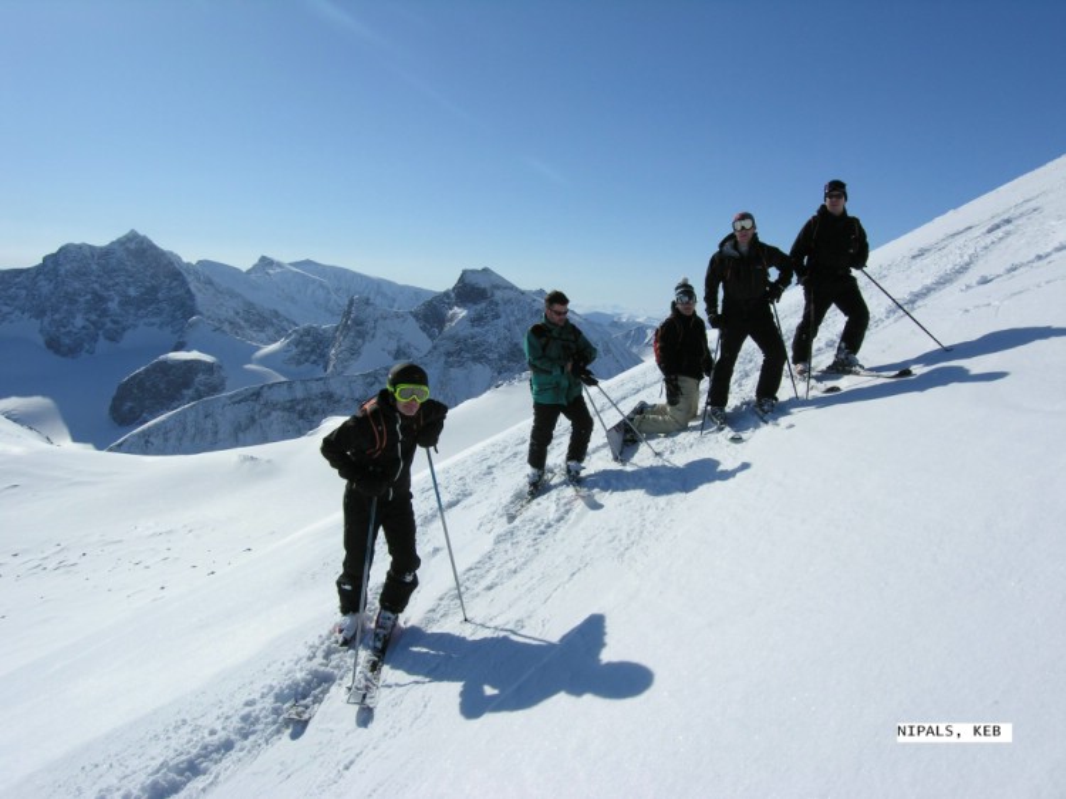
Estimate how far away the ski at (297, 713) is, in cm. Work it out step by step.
Edges: (284, 712), (315, 711)
Real span ≈ 21.9 cm
Span in pixels = √((315 − 284)² + (712 − 711)²) = 31 px
Focal length ≈ 580 px
Distance = focal length × real span / span in pixels = 580 × 21.9 / 31 = 409.7 cm
